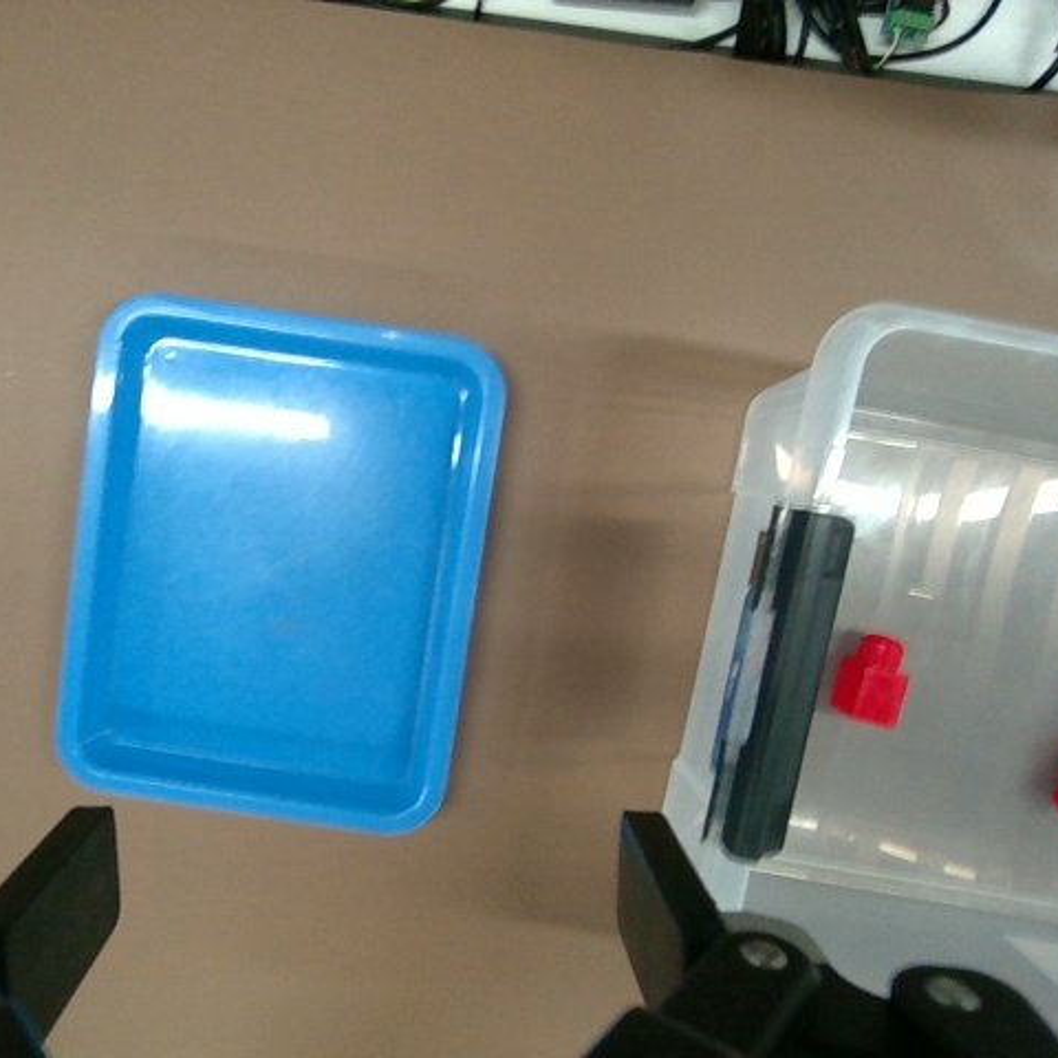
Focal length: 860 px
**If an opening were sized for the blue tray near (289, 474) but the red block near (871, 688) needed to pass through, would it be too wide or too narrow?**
too wide

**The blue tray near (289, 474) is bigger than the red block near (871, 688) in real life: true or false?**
true

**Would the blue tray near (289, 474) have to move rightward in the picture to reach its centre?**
yes

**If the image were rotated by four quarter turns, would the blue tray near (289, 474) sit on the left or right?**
left

